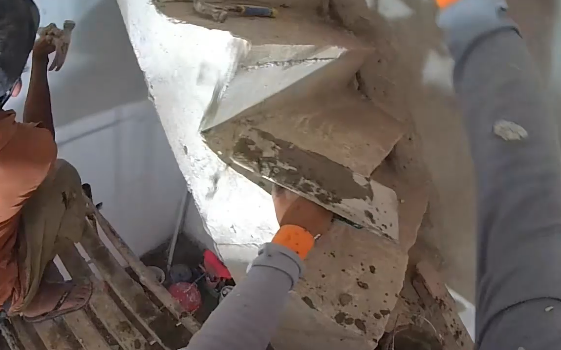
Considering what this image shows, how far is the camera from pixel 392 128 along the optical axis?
1.016 metres

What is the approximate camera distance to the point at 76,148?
157.1 cm

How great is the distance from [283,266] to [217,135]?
0.952ft

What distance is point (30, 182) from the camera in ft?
1.376

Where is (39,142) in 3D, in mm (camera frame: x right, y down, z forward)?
(-438, -60, 417)

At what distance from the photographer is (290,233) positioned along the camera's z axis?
43.6 centimetres

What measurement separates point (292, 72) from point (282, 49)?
117mm

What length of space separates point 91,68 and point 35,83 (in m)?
0.829

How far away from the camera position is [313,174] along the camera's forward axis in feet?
1.535

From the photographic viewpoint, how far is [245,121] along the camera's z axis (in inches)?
25.80

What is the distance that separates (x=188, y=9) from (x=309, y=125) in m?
0.415

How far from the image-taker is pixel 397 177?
3.668 ft

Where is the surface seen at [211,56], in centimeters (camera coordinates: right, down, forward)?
(-11.2, -19.7, 46.1)

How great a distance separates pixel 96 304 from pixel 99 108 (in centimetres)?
117.2

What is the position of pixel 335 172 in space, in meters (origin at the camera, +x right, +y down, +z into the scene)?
(0.091, -0.004, 0.494)

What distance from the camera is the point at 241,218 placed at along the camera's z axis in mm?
574

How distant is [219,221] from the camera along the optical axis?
609 millimetres
